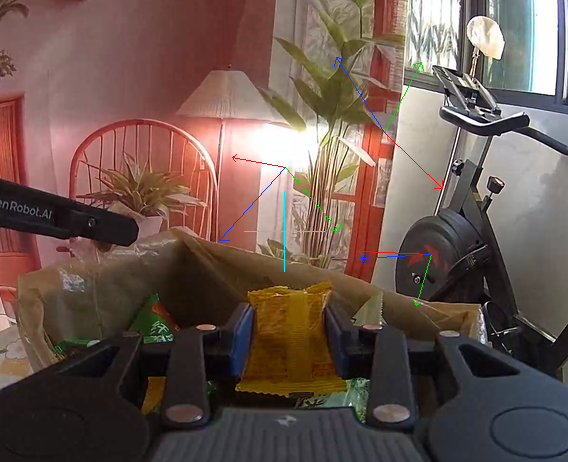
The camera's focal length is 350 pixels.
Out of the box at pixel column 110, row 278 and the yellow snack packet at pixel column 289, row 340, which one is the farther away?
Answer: The box
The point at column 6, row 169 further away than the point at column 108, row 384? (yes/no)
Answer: Yes
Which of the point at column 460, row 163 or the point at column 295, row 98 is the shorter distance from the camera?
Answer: The point at column 295, row 98
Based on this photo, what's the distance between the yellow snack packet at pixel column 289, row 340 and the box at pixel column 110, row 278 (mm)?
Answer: Roughly 212 millimeters
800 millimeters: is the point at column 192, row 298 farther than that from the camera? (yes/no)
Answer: No
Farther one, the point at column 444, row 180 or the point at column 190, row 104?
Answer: The point at column 444, row 180
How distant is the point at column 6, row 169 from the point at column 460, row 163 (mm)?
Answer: Roughly 1387 millimeters
